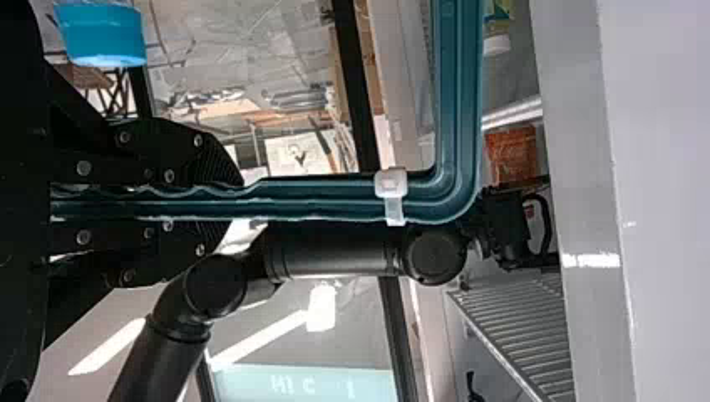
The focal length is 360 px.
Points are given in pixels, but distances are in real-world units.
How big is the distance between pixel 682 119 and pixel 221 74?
2.564 feet

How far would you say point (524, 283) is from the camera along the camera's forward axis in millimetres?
639

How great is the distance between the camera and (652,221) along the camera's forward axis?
0.469 ft

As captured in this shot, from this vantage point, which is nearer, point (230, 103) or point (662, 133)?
point (662, 133)

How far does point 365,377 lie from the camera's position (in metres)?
0.77

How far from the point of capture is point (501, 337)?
475 millimetres

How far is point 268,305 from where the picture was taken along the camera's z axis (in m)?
0.81

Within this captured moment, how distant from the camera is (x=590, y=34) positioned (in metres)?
0.14

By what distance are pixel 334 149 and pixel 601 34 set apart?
60.0 cm

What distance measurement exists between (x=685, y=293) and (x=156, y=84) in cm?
92.5

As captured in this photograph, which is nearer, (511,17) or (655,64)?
(655,64)

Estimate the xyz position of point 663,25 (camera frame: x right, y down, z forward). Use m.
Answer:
(0.117, -0.066, 0.136)

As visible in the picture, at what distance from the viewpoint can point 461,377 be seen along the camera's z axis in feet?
2.25

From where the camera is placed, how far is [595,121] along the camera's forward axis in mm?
145

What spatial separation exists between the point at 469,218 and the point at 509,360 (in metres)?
0.17

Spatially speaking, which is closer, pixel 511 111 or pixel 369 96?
pixel 511 111

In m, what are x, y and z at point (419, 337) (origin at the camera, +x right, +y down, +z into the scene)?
(0.125, 0.270, 0.706)
